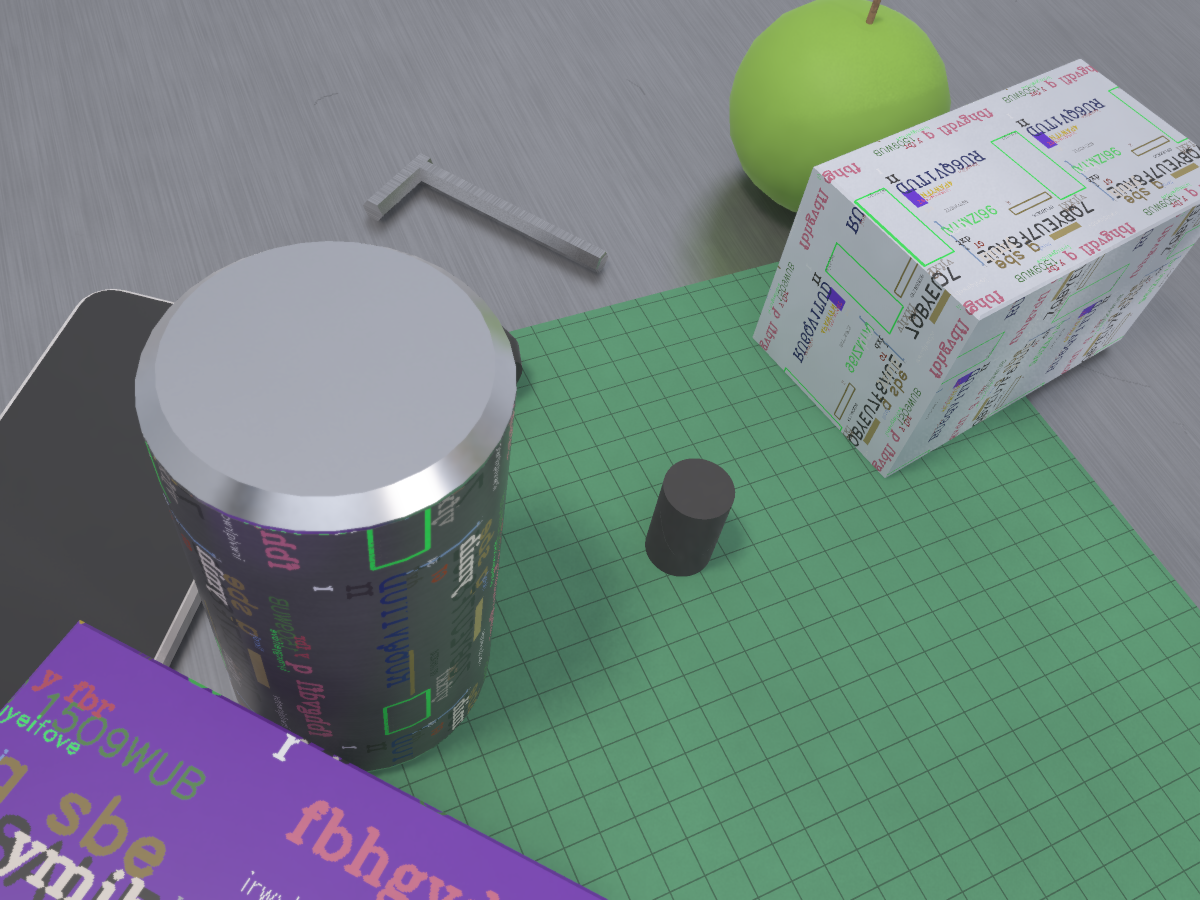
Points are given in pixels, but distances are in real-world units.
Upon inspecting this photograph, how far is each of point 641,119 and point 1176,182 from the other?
198 millimetres

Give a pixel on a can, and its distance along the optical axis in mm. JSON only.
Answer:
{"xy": [338, 486], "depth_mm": 178}

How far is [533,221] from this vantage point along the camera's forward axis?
38.8cm

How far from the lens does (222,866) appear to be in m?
0.185

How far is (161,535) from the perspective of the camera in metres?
0.298

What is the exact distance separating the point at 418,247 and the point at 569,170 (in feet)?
0.233

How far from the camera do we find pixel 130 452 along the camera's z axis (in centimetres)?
31.2

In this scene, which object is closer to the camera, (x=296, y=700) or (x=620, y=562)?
(x=296, y=700)

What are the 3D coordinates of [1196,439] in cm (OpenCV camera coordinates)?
(20.4, -0.4, 37.7)

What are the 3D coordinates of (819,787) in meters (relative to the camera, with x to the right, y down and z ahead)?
(0.057, 0.088, 0.286)

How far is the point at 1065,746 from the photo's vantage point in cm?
30.2

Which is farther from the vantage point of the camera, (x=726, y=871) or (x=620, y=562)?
(x=620, y=562)

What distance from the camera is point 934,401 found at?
1.039 ft

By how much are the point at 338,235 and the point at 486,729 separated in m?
0.187

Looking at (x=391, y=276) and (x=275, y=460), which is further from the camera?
(x=391, y=276)

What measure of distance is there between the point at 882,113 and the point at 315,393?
0.248 metres

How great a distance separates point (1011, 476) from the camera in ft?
1.163

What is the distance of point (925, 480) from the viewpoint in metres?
0.349

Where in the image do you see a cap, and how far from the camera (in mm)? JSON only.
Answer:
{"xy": [689, 516], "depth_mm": 292}
